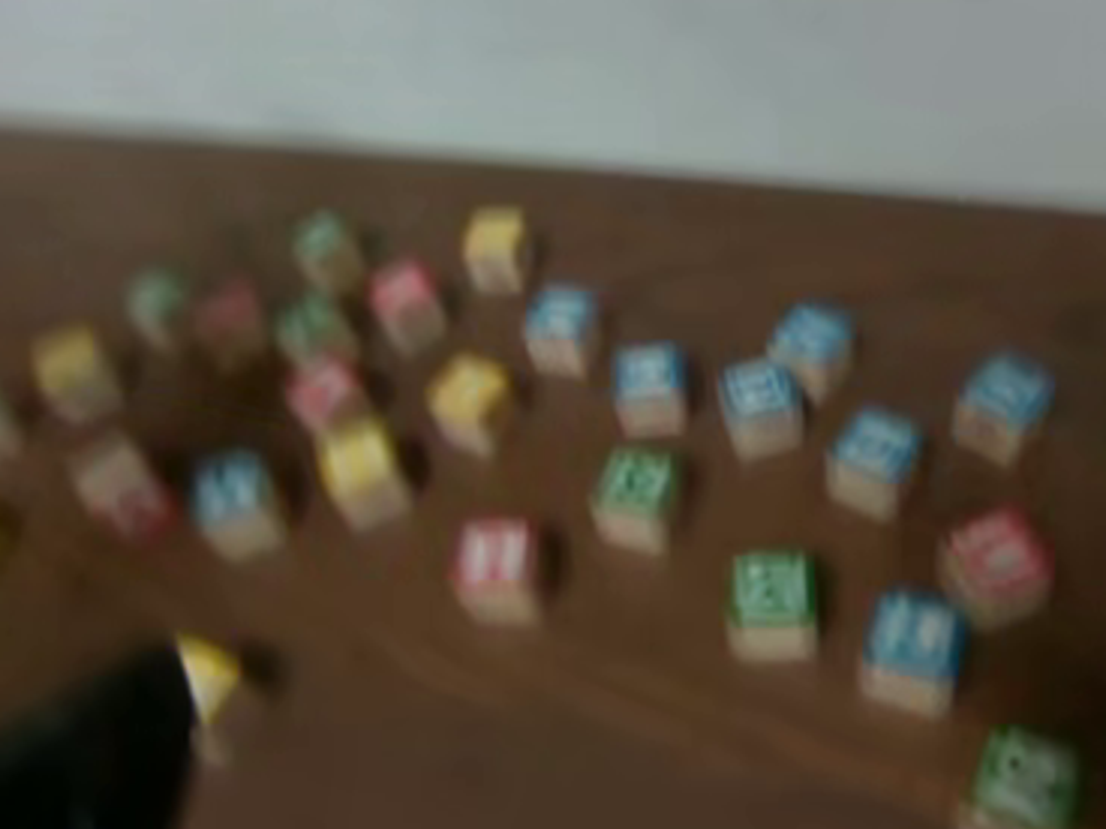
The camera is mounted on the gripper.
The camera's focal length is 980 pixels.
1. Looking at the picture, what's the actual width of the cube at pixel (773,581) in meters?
about 0.033m
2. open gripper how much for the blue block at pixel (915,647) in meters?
about 0.034m
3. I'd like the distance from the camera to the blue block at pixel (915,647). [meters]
about 0.366m
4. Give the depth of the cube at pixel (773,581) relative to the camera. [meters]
about 0.394m
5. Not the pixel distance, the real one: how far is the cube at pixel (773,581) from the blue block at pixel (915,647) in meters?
about 0.060m
